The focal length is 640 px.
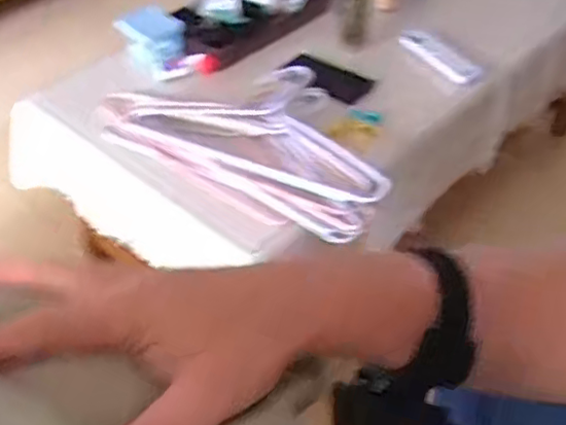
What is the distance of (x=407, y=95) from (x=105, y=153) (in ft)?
1.587

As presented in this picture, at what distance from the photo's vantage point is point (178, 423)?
0.273 metres

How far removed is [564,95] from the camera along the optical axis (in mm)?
1484

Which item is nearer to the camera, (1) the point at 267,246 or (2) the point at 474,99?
(1) the point at 267,246

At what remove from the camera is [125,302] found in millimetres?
312

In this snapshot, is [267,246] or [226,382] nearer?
[226,382]

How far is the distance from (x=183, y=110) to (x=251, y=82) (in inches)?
4.82

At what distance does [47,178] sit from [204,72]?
32.5cm

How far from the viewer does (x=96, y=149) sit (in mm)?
969

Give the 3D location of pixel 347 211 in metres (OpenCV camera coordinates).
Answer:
(0.080, -0.001, 0.811)

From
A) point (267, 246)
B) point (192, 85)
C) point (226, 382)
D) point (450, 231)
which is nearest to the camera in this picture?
point (226, 382)

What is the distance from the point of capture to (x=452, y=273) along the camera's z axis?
0.370 m

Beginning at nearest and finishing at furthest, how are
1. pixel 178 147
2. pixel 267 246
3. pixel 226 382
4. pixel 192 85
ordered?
pixel 226 382 < pixel 267 246 < pixel 178 147 < pixel 192 85

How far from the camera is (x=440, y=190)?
1.271 meters

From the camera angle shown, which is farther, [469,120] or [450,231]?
[450,231]

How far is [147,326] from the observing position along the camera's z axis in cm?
30.4

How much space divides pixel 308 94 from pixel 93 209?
15.58 inches

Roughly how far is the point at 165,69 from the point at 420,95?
41.8 centimetres

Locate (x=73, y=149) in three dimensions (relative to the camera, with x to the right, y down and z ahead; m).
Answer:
(-0.336, -0.101, 1.015)

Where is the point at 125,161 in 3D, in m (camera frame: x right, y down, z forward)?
(-0.234, -0.076, 0.941)

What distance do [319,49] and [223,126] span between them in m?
0.241

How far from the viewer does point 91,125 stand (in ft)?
3.285

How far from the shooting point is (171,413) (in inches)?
10.81
